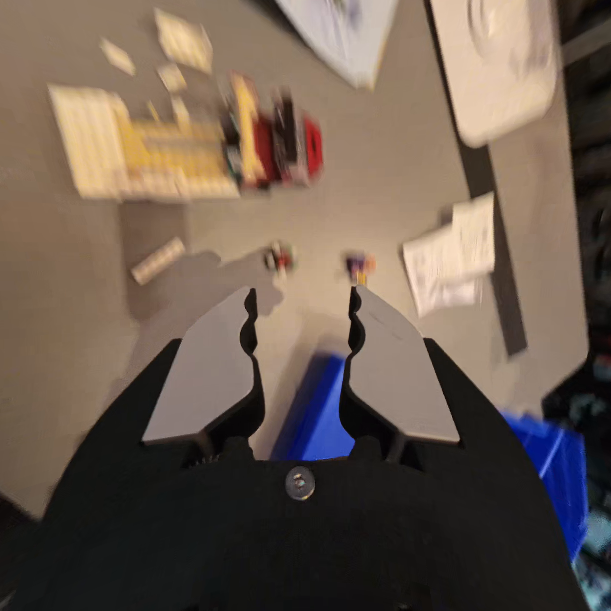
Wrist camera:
(1) Please tell me whether the spot at pixel (150, 83) or the spot at pixel (116, 443) is farther from the camera.
Solution: the spot at pixel (150, 83)
(2) How far off is the spot at pixel (63, 76) from whoever took this picture?
Solution: 0.184 m
(3) How far into the scene is the spot at pixel (74, 118), counting from the camera?
Solution: 0.173 m
(4) Does the spot at pixel (290, 401) or the spot at pixel (80, 342) sit farther from the camera?
Solution: the spot at pixel (290, 401)
(5) Please tell me the depth of the spot at pixel (334, 358) as seen from the camera.
Solution: 0.290 m
